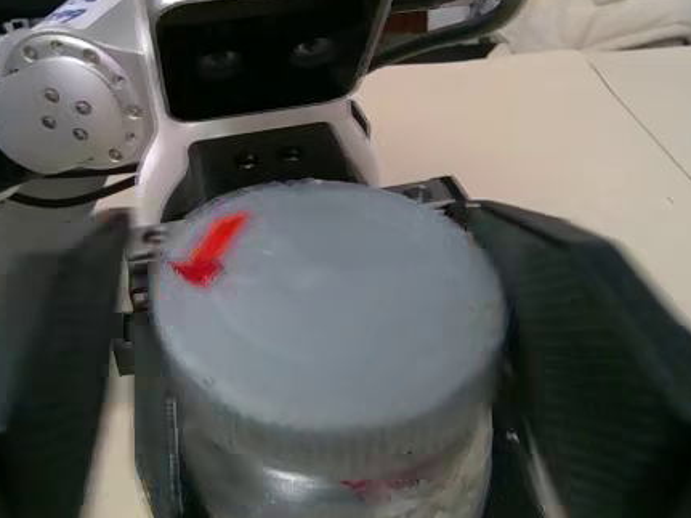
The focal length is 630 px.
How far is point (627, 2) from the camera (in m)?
0.88
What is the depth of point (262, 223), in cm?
9.1
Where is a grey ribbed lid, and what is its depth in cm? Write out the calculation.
Pixel: (335, 352)
Endpoints: (157, 327), (504, 327)
Apparent size = 504 − 157 = 347 px
Real size ≈ 4.2 cm
Depth = focal length × real size / apparent size = 630 × 4.2 / 347 = 7.6 cm
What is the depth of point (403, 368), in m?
0.07
